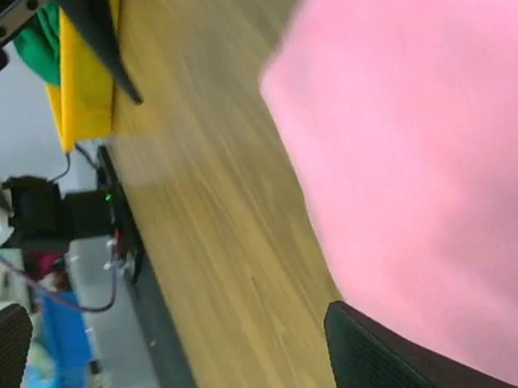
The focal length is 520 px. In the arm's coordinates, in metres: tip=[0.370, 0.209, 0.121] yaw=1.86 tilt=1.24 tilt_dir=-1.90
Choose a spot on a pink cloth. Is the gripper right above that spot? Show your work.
Pink cloth: at (439, 81)
Going straight down, the gripper lands at: (445, 264)
Error right in the image ≈ -0.010 m
Error up in the image ≈ 0.064 m
Image right, in the arm's axes = (cos(yaw), sin(yaw)) = (cos(1.86), sin(1.86)) = (-0.285, 0.958)
Image up, in the arm's axes = (-sin(yaw), cos(yaw)) = (-0.958, -0.285)
Move = error right · image right + error up · image up = -0.010 · (-0.285, 0.958) + 0.064 · (-0.958, -0.285) = (-0.058, -0.028) m
Target = tip + move = (0.370, 0.209) + (-0.058, -0.028) = (0.312, 0.181) m
Length of the move = √((-0.058)² + (-0.028)²) = 0.064 m
Lined up (within 0.02 m)? 0.064 ≥ 0.02, so no
